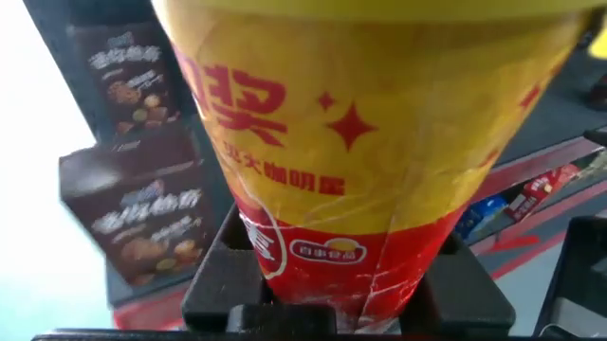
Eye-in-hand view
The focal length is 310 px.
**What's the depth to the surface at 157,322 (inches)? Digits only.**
11.8

